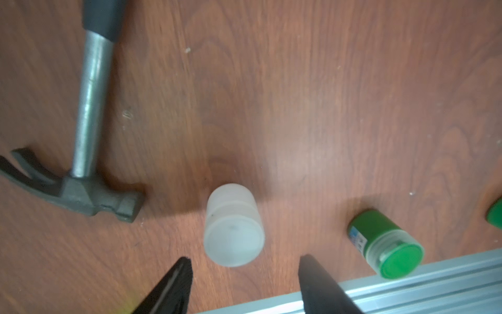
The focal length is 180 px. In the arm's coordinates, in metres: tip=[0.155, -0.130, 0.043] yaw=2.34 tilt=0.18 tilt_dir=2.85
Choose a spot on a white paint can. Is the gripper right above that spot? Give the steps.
White paint can: at (233, 231)
Spot straight below the gripper: (247, 259)
Offset right in the image ≈ -0.007 m
Offset up in the image ≈ 0.018 m
Image right, in the arm's axes = (cos(yaw), sin(yaw)) = (cos(2.34), sin(2.34)) = (-0.696, 0.718)
Image up, in the arm's axes = (-sin(yaw), cos(yaw)) = (-0.718, -0.696)
Move = offset right × image right + offset up × image up = -0.007 × (-0.696, 0.718) + 0.018 × (-0.718, -0.696) = (-0.008, -0.018) m
Target = tip + move = (0.155, -0.130) + (-0.008, -0.018) = (0.147, -0.148) m
Length of the move = √((-0.008)² + (-0.018)²) = 0.01970 m
Lined up (within 0.02 m)? 0.01970 < 0.02, so yes
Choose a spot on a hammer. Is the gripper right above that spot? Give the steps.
Hammer: at (89, 108)
Spot straight below the gripper: (247, 259)
Offset right in the image ≈ -0.068 m
Offset up in the image ≈ 0.073 m
Image right, in the arm's axes = (cos(yaw), sin(yaw)) = (cos(2.34), sin(2.34)) = (-0.696, 0.718)
Image up, in the arm's axes = (-sin(yaw), cos(yaw)) = (-0.718, -0.696)
Move = offset right × image right + offset up × image up = -0.068 × (-0.696, 0.718) + 0.073 × (-0.718, -0.696) = (-0.005, -0.100) m
Target = tip + move = (0.155, -0.130) + (-0.005, -0.100) = (0.150, -0.230) m
Length of the move = √((-0.005)² + (-0.100)²) = 0.100 m
Lined up (within 0.02 m)? 0.100 ≥ 0.02, so no
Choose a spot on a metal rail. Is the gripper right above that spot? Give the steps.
Metal rail: at (418, 287)
Spot straight below the gripper: (247, 259)
Offset right in the image ≈ 0.195 m
Offset up in the image ≈ -0.111 m
Image right, in the arm's axes = (cos(yaw), sin(yaw)) = (cos(2.34), sin(2.34)) = (-0.696, 0.718)
Image up, in the arm's axes = (-sin(yaw), cos(yaw)) = (-0.718, -0.696)
Move = offset right × image right + offset up × image up = 0.195 × (-0.696, 0.718) + (-0.111) × (-0.718, -0.696) = (-0.056, 0.217) m
Target = tip + move = (0.155, -0.130) + (-0.056, 0.217) = (0.099, 0.087) m
Length of the move = √((-0.056)² + 0.217²) = 0.224 m
Lined up (within 0.02 m)? 0.224 ≥ 0.02, so no
